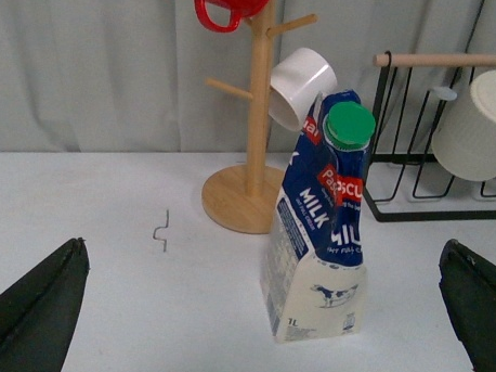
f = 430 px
How far into the scene is the cap at <350, 123>, counting from the camera? Tell me briefly.

Looks like 27.3cm.

The cap at <350, 123> width? Tell me briefly.

The cap at <350, 123>: about 3.1cm.

